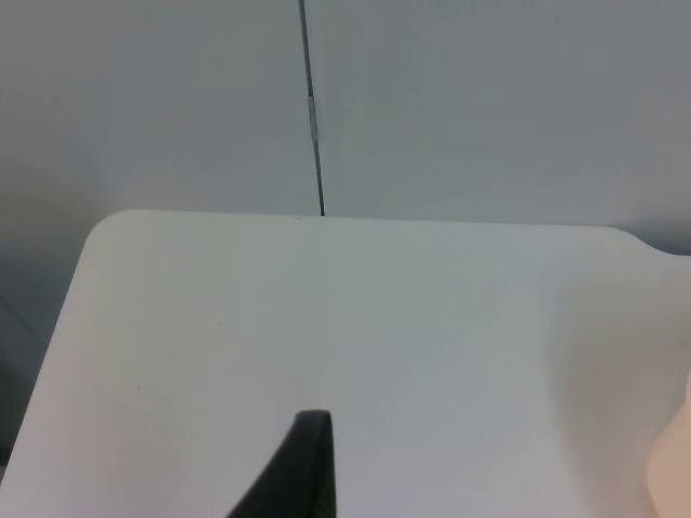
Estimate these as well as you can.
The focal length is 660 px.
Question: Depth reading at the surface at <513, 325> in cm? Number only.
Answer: 55.3

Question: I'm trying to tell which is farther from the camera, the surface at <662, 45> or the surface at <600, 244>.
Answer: surface at <600, 244>

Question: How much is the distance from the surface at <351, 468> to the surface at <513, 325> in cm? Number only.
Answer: 18.1

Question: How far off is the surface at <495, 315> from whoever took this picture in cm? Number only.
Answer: 55.9

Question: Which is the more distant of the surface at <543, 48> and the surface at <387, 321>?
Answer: surface at <387, 321>

